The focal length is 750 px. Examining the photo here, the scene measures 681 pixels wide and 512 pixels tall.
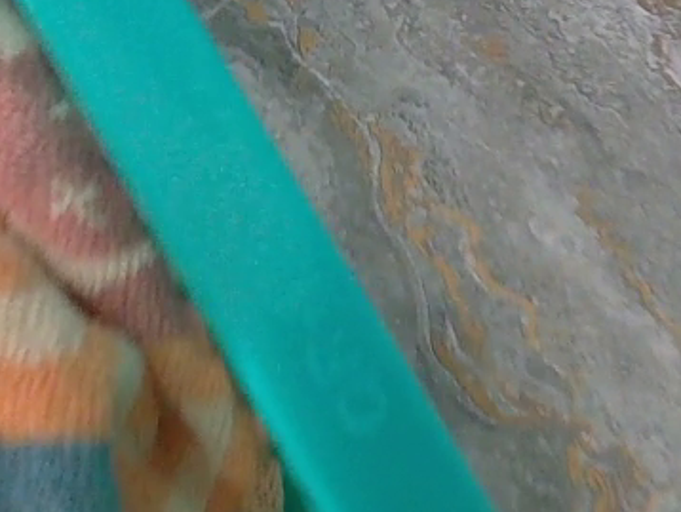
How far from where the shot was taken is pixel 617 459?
0.588 ft

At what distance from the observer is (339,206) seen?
192mm

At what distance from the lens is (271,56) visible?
19.8 cm

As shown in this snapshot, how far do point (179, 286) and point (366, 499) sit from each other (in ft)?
0.18

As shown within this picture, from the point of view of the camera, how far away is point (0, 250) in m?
0.12

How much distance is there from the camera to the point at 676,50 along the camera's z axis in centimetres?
18.9

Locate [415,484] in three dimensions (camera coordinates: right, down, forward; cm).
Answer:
(0.9, 2.7, 8.7)

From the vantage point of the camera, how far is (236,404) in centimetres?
13.5

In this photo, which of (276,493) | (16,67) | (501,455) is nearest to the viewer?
(16,67)

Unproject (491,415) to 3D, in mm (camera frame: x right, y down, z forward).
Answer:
(38, 40, 183)

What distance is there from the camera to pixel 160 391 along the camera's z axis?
12.9 cm

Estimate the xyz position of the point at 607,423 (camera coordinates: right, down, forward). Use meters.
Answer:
(0.068, 0.042, 0.180)

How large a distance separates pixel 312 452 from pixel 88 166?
0.190 feet

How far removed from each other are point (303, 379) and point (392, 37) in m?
0.13

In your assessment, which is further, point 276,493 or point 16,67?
point 276,493

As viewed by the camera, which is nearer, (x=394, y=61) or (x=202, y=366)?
(x=202, y=366)

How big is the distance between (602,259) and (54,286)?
12.9 cm

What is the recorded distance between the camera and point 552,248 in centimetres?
18.6

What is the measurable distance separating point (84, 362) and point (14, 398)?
0.034ft

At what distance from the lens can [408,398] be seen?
3.49 inches

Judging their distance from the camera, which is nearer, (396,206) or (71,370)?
(71,370)

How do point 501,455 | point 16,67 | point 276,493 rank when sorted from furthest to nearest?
point 501,455 > point 276,493 > point 16,67

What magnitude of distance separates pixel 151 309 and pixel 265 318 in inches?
1.60
